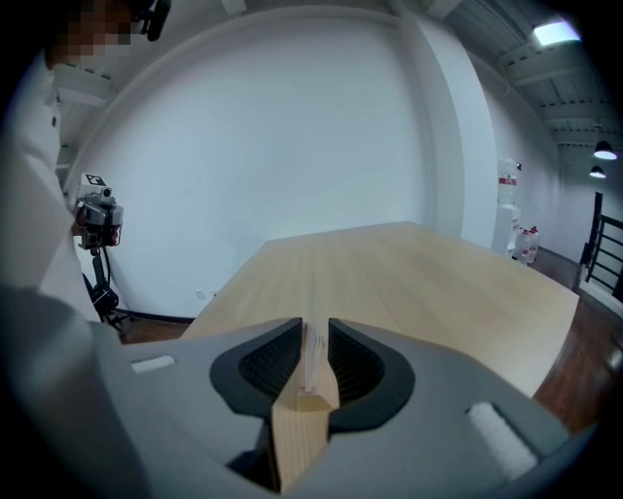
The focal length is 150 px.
Are the camera and the surface at (437, 284) separated by more than 0.24 m?
Answer:
yes
Check which of the surface at (327, 123) and the surface at (354, 269) is farther from the camera.
Answer:
The surface at (327, 123), I'd say.
How far does the camera sit from the surface at (316, 180)? I need it in metres.
Answer:
Estimated at 0.859 m.
How far away does the surface at (346, 285) sit from the point where this was shot? I need it in metres.
Answer:
It's about 0.374 m away.
Where along the depth axis is the surface at (316, 323), counting from the camera? I need it in metres.
Answer:
Estimated at 0.268 m.
depth from camera for the surface at (304, 201)
I need it in metres.
Answer:
Depth: 0.895 m.
